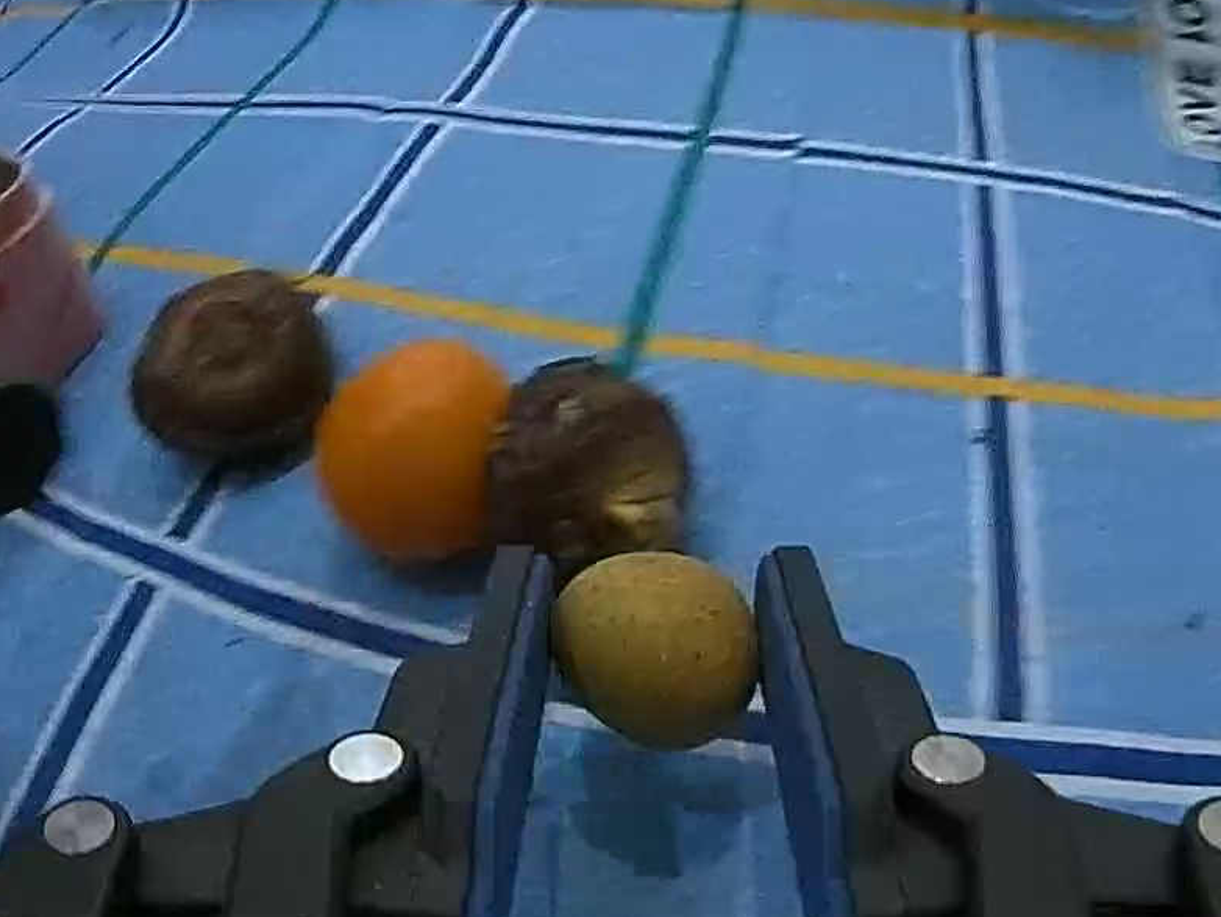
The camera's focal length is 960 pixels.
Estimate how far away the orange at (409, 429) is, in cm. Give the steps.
Real span ≈ 3.7 cm
Opposite edges: (388, 557), (424, 340)
Span in pixels = √((424 − 388)² + (557 − 340)²) = 220 px
Distance from the camera = focal length × real span / span in pixels = 960 × 3.7 / 220 = 16.1 cm
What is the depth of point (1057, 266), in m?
0.21
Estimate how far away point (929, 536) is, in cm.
15.8
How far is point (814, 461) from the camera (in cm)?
17.3
